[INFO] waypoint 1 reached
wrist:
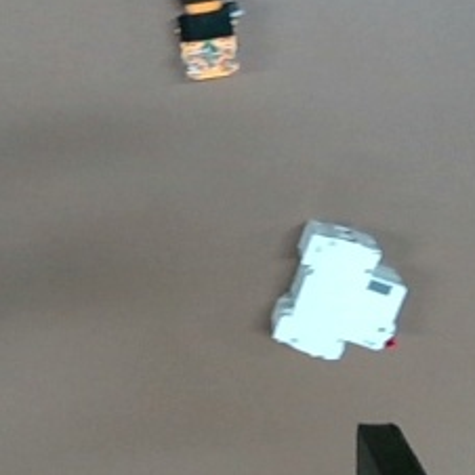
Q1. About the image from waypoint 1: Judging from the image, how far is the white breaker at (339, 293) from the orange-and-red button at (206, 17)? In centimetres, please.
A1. around 19 centimetres

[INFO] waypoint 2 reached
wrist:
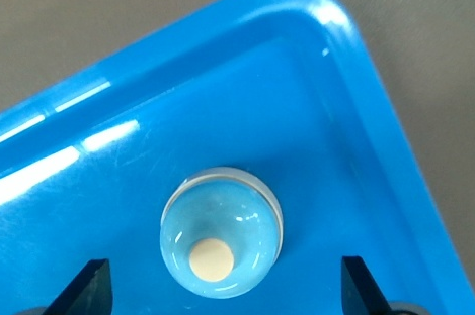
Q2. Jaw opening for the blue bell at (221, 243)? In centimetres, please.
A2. around 6 centimetres

